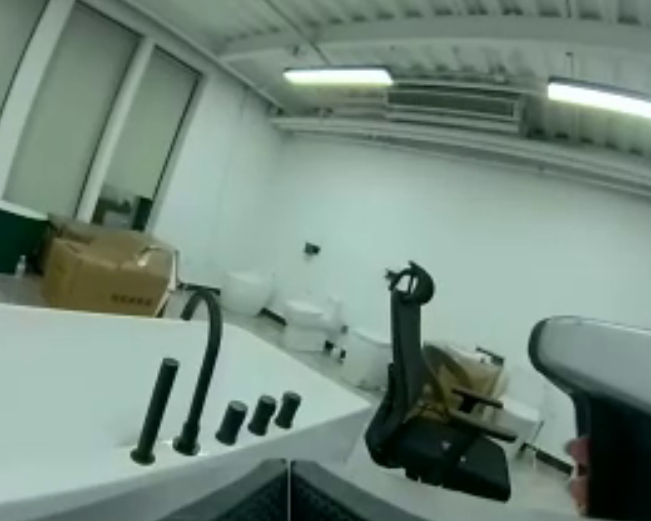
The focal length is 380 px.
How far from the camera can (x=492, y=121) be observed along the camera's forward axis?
10.553 feet

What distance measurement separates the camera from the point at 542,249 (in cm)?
338.8

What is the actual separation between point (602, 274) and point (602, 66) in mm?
1770

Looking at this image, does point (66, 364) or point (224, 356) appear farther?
point (224, 356)

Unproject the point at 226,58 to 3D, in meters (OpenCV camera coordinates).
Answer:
(-1.073, -2.280, 3.891)

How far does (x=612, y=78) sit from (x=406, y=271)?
2.395 meters

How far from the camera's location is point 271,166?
5.321m

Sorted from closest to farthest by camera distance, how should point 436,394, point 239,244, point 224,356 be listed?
1. point 224,356
2. point 436,394
3. point 239,244

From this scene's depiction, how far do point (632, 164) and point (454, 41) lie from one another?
1.907m

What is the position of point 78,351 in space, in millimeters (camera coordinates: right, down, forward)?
(-785, 290, 1042)

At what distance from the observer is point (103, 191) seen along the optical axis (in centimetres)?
371.9

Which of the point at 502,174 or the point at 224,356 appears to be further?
the point at 502,174

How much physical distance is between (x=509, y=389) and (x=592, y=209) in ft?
6.023

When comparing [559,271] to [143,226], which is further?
[143,226]

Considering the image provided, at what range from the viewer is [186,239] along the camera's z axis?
454.2 cm

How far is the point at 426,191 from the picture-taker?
4082mm

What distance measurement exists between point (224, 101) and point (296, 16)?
66.63 inches

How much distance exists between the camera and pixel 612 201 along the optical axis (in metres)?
3.120

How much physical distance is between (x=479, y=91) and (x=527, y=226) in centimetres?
135.5

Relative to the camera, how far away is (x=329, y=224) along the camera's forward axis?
4.669 meters

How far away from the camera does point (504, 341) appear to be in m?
3.400

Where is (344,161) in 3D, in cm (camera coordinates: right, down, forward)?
(24.4, -124.9, 471.2)

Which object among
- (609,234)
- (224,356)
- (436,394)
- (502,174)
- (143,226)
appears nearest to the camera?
(224,356)
